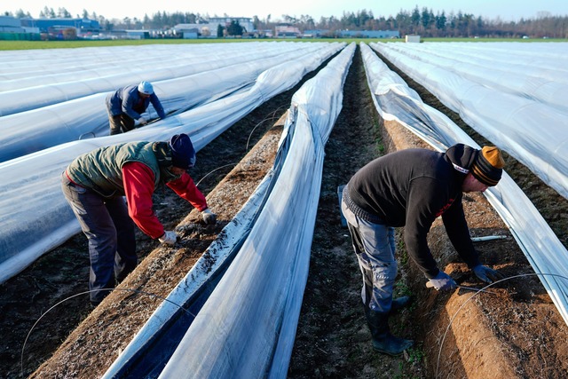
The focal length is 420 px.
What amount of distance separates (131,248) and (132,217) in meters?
1.19

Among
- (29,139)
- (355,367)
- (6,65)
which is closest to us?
(355,367)

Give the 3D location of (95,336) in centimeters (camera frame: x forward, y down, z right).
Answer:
(329, 116, -148)

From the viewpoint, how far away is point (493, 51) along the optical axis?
24.1m

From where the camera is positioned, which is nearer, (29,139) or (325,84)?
(29,139)

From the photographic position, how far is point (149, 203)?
3.54m

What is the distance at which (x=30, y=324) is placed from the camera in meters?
4.05

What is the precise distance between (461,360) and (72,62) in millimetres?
21062

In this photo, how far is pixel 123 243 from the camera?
4496 millimetres

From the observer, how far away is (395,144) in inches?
297

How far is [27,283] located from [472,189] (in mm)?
4485

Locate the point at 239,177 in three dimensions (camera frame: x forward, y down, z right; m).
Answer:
(6.23, -0.19, -0.67)

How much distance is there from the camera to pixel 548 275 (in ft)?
10.6

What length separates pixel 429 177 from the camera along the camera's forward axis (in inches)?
99.2

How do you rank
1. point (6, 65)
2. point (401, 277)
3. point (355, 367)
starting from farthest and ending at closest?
point (6, 65)
point (401, 277)
point (355, 367)

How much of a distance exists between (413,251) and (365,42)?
222 ft

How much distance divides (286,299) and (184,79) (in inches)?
381

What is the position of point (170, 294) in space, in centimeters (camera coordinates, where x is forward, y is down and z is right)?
(317, 79, -86)

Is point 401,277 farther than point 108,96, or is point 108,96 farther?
point 108,96

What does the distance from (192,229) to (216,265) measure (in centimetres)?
119

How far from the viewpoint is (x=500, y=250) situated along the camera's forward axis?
3.75m

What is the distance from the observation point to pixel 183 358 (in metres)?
2.37
